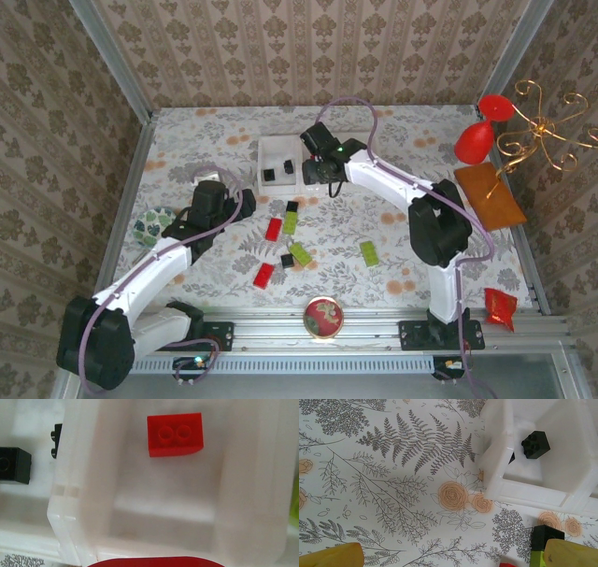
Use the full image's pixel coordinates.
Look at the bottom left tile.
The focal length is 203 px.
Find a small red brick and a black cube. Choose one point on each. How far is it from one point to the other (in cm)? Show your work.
Small red brick: pixel (175, 434), depth ~ 17.5 cm
Black cube: pixel (6, 464), depth ~ 18.4 cm
Difference in the image plane ~ 15.7 cm
Depth difference = 18.4 - 17.5 = 0.9 cm
Total distance = sqrt(difference in the image plane**2 + depth difference**2) = sqrt(15.7**2 + 0.9**2) = 15.7 cm
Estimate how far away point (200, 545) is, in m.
0.191
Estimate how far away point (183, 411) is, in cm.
20.0
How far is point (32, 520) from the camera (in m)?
0.203
